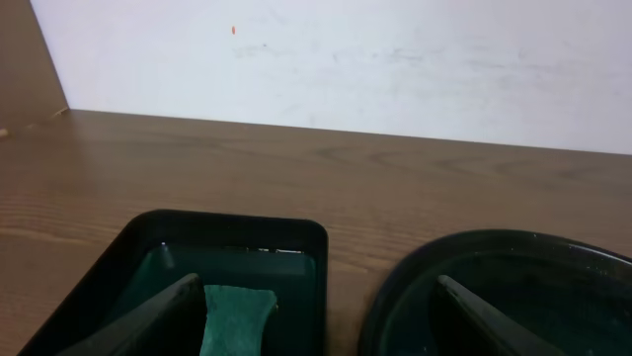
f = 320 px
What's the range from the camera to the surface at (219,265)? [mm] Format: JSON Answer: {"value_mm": 312}
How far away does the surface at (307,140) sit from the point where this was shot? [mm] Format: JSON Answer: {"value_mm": 567}
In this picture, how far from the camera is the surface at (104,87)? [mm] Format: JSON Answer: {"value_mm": 610}
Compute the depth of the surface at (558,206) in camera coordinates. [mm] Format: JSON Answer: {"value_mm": 434}
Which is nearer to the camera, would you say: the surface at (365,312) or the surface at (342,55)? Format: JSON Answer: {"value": "surface at (365,312)"}
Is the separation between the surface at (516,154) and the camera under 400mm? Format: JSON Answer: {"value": false}
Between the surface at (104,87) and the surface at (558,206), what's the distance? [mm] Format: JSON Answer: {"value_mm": 790}
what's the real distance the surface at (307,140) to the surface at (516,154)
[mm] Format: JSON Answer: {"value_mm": 374}
